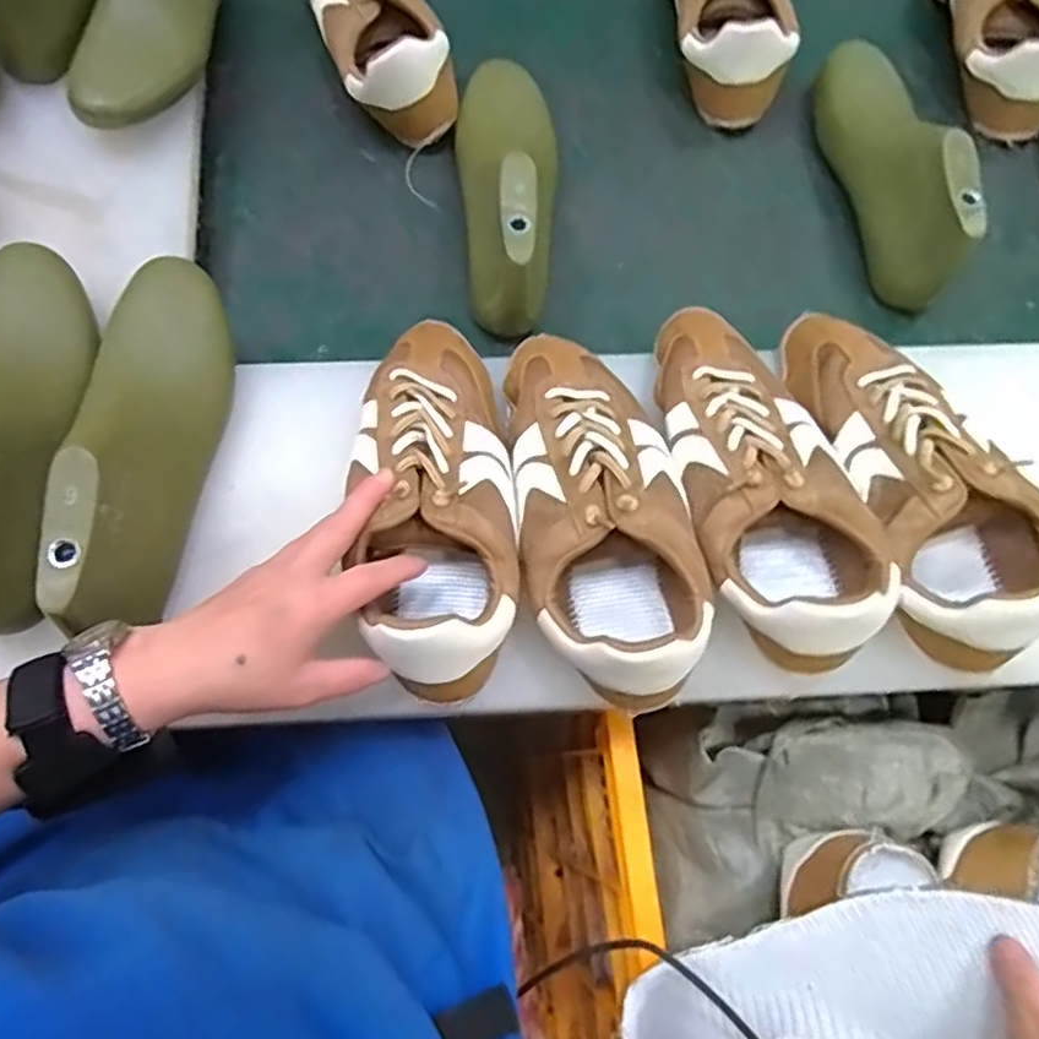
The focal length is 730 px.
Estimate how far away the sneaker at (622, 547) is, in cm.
44.3
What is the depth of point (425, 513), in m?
0.417
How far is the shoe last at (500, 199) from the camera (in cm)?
58.0
